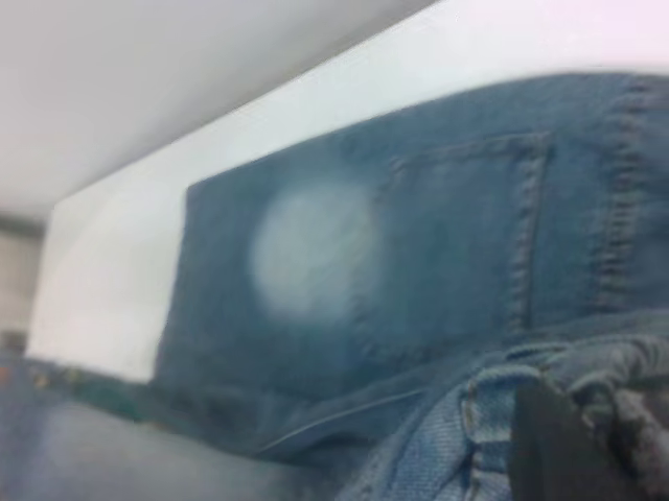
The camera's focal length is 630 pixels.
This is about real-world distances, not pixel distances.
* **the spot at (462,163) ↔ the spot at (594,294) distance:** 10 centimeters
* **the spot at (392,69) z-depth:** 40 centimeters
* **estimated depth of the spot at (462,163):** 33 centimeters
